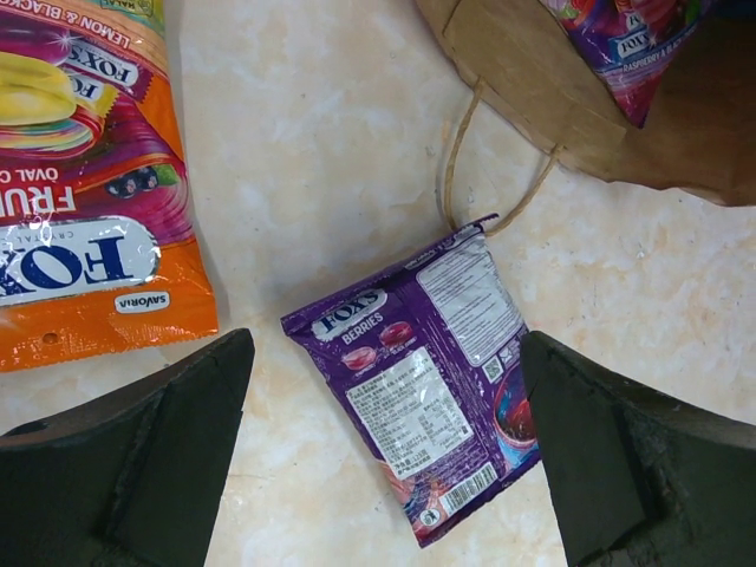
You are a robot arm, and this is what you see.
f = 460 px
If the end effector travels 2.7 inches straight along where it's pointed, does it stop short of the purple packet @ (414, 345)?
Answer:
No
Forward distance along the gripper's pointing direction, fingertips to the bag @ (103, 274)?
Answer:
About 5 centimeters
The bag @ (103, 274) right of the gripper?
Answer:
No
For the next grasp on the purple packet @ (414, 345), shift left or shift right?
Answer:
Right
